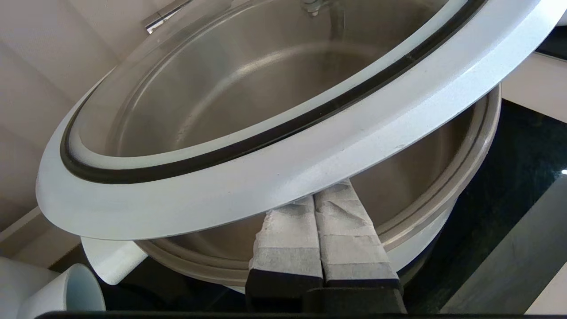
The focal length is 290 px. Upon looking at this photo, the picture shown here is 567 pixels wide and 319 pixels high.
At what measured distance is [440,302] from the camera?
0.767 feet

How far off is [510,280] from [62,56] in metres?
0.502

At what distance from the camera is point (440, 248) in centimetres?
25.6

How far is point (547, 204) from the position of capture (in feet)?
0.838

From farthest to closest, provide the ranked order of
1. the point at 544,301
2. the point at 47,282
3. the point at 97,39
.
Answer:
the point at 97,39
the point at 47,282
the point at 544,301

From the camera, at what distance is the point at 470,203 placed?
0.891 feet

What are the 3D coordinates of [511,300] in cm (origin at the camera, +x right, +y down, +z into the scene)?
(17.8, 10.7, 22.4)

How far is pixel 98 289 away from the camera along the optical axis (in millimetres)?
244

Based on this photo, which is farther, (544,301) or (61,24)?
(61,24)

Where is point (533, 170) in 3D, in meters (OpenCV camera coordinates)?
(0.239, 0.007, 0.274)

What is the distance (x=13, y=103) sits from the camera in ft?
1.085

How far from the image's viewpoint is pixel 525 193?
0.868ft

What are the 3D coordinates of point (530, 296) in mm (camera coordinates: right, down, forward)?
(191, 104, 223)

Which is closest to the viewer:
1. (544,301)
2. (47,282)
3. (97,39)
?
(544,301)

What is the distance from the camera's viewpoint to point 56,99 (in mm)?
353

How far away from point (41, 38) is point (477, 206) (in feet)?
1.577

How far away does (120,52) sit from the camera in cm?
36.8

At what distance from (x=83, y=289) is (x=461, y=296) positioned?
30.7 centimetres

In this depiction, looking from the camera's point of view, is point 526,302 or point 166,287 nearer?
point 526,302

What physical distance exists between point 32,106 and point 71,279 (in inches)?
9.37

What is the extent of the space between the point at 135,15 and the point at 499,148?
441mm

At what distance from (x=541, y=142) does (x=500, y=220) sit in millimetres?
100

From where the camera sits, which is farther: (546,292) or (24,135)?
(24,135)
